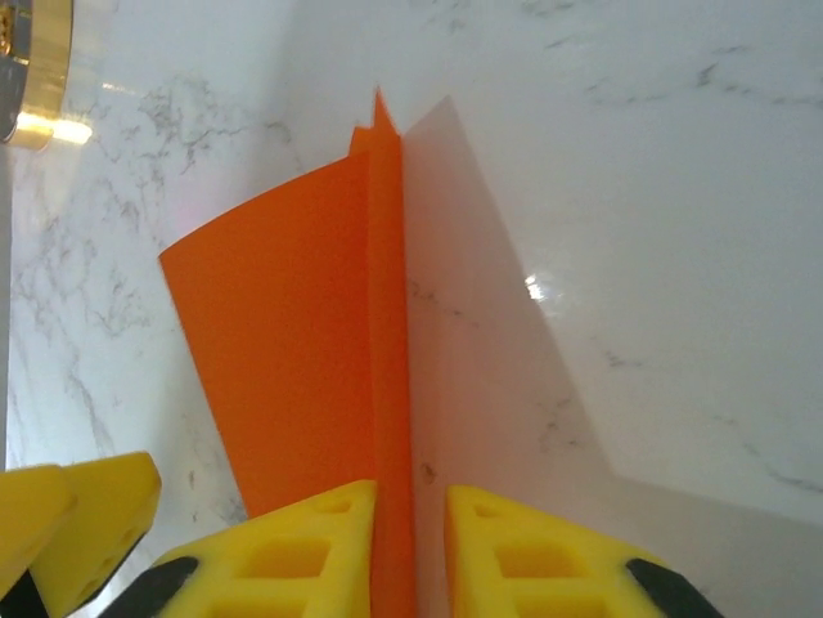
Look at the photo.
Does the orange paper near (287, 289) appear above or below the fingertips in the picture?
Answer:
above
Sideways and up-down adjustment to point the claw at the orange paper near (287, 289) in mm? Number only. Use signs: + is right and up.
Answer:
[-38, +16]
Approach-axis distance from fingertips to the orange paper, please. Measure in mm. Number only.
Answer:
69
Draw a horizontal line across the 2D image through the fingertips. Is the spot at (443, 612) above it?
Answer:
no
